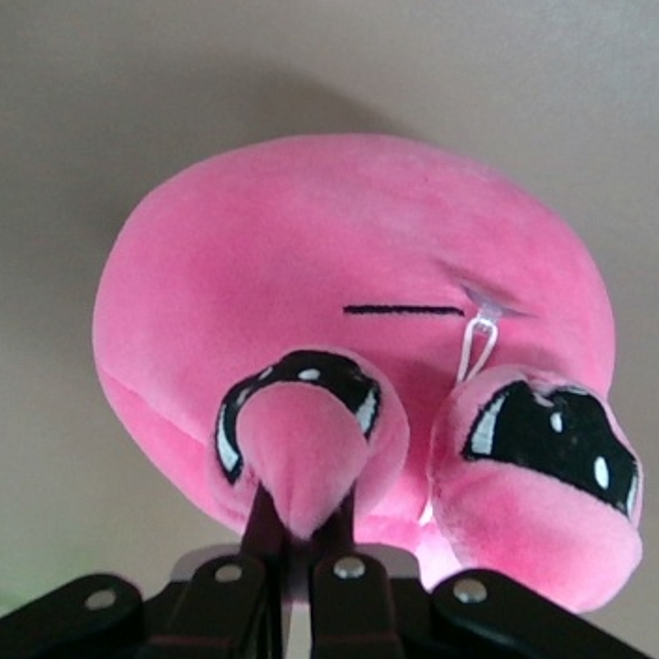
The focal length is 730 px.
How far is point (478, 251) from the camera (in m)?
0.229
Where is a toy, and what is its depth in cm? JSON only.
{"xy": [336, 315], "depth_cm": 20.8}
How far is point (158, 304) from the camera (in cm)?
21.9
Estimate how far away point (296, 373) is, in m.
0.172
